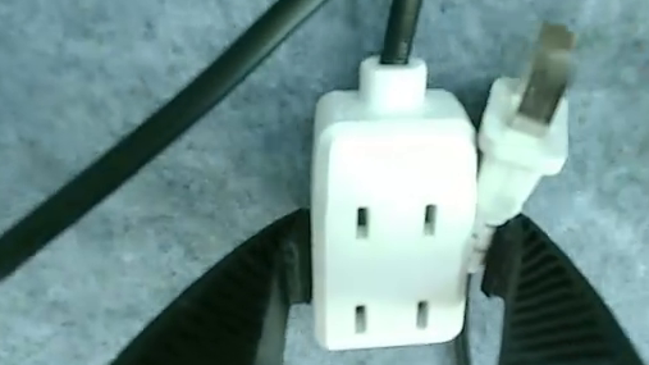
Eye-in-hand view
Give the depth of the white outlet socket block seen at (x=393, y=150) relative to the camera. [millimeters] Approx. 98 mm
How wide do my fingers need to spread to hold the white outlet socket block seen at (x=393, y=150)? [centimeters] Approx. 2.9 cm
